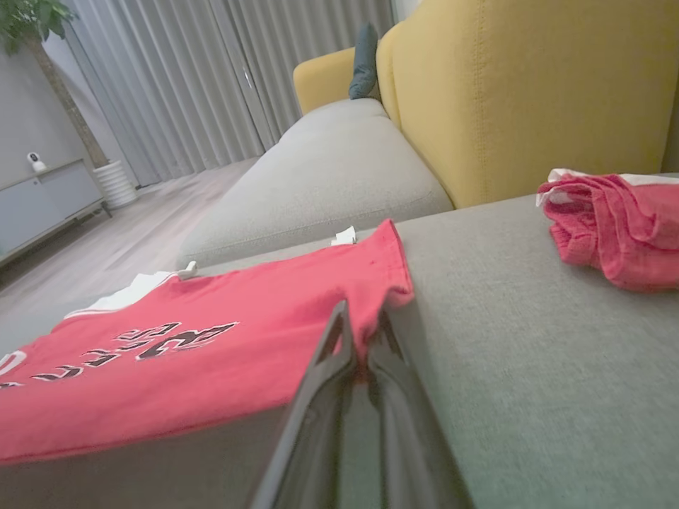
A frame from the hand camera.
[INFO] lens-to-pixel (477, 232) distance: 0.36 metres
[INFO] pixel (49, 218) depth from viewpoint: 2.47 metres
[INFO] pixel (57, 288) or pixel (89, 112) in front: pixel (57, 288)
